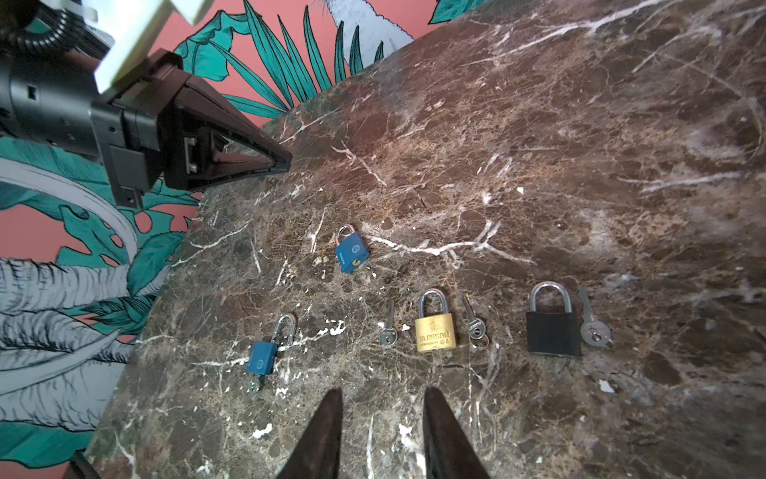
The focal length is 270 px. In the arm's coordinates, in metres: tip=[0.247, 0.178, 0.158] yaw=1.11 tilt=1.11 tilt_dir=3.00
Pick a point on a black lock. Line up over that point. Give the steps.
Black lock: pixel (553, 327)
Going straight down, the gripper lands at: (483, 413)
Error right in the image ≈ 0.061 m
Error up in the image ≈ 0.048 m
Image right, in the arm's axes = (cos(yaw), sin(yaw)) = (cos(1.11), sin(1.11)) = (0.445, 0.896)
Image up, in the arm's axes = (-sin(yaw), cos(yaw)) = (-0.896, 0.445)
Move = error right * image right + error up * image up = 0.061 * (0.445, 0.896) + 0.048 * (-0.896, 0.445) = (-0.016, 0.076) m
Target = tip + move = (0.247, 0.178) + (-0.016, 0.076) = (0.231, 0.254) m
Distance to move = sqrt((-0.016)^2 + 0.076^2) = 0.078 m
Already lined up (within 0.02 m)? 0.078 >= 0.02, so no
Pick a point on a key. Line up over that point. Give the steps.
Key: pixel (255, 387)
Going straight down, the gripper lands at: (483, 413)
Error right in the image ≈ -0.263 m
Error up in the image ≈ 0.033 m
Image right, in the arm's axes = (cos(yaw), sin(yaw)) = (cos(1.11), sin(1.11)) = (0.445, 0.896)
Image up, in the arm's axes = (-sin(yaw), cos(yaw)) = (-0.896, 0.445)
Move = error right * image right + error up * image up = -0.263 * (0.445, 0.896) + 0.033 * (-0.896, 0.445) = (-0.147, -0.221) m
Target = tip + move = (0.247, 0.178) + (-0.147, -0.221) = (0.100, -0.043) m
Distance to move = sqrt((-0.147)^2 + (-0.221)^2) = 0.265 m
Already lined up (within 0.02 m)? 0.265 >= 0.02, so no
